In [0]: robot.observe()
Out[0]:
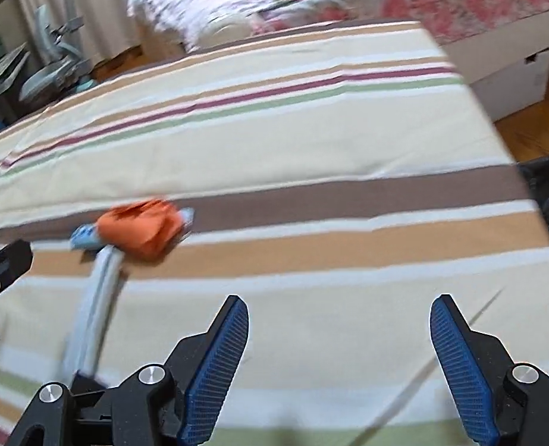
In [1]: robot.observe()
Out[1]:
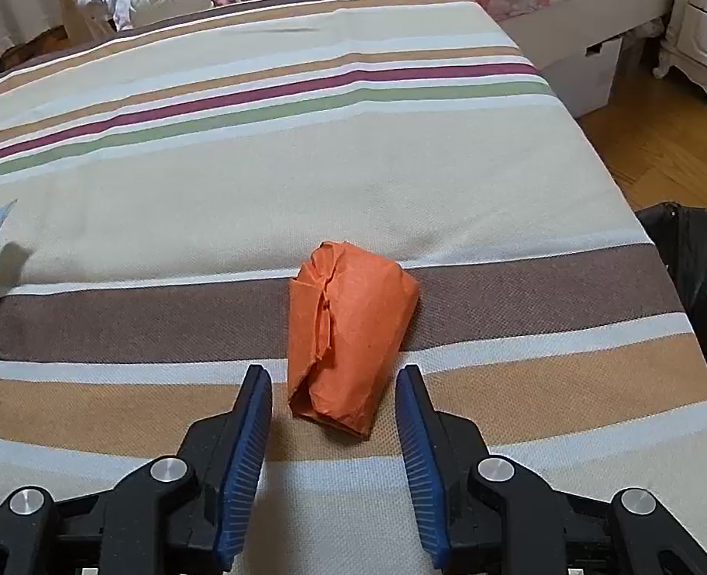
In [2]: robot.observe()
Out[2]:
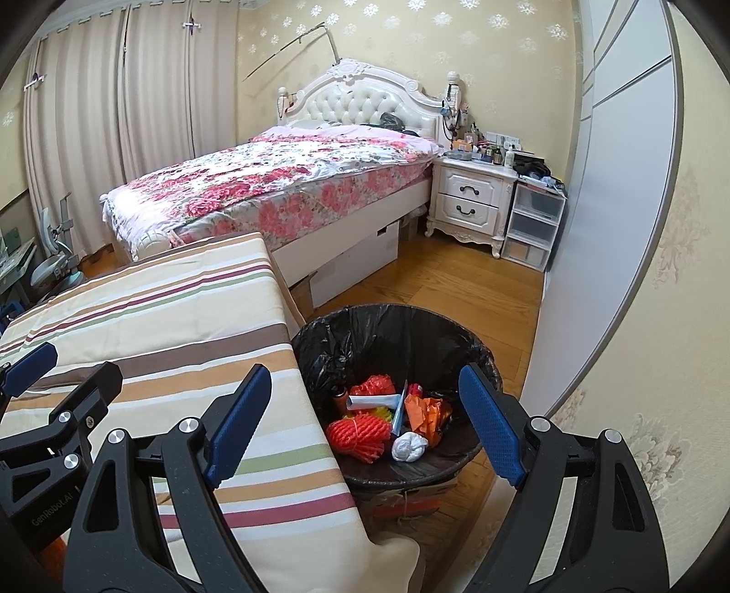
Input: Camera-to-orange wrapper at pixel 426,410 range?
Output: Around 35.1 cm.
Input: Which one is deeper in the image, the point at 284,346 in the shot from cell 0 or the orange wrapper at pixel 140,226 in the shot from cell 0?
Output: The orange wrapper at pixel 140,226 in the shot from cell 0.
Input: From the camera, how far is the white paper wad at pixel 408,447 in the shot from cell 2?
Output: Close to 30.2 cm.
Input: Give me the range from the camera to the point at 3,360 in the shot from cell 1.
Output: About 14.5 cm.
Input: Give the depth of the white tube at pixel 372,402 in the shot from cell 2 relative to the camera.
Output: 34.6 cm.
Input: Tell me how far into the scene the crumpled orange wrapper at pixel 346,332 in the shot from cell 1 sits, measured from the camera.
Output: Around 12.7 cm.
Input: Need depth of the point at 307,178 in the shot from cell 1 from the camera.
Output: The depth is 18.4 cm.
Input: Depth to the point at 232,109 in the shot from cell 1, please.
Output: It's roughly 22.2 cm from the lens.
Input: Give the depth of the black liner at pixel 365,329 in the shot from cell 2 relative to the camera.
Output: The depth is 40.9 cm.
